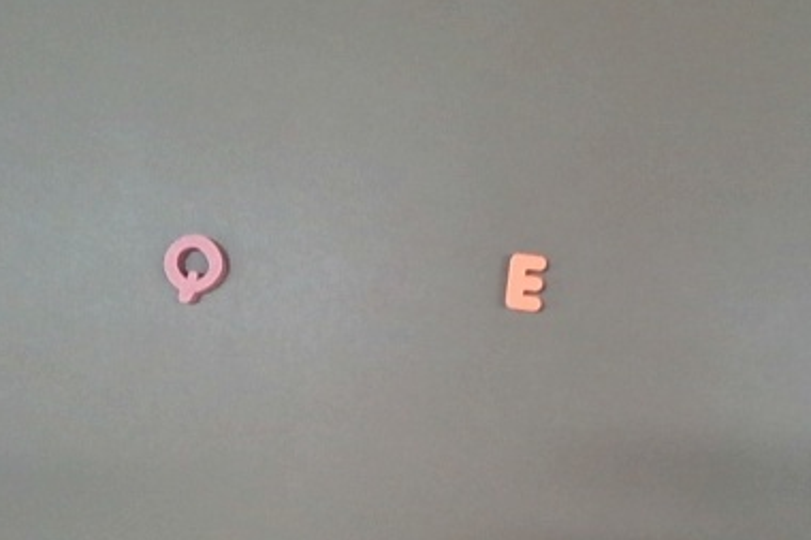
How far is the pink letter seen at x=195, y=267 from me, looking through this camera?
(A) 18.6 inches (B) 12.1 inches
A
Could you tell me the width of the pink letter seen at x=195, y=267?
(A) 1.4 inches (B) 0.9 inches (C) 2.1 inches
A
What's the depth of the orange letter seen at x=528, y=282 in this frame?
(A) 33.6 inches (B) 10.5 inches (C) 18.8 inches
C
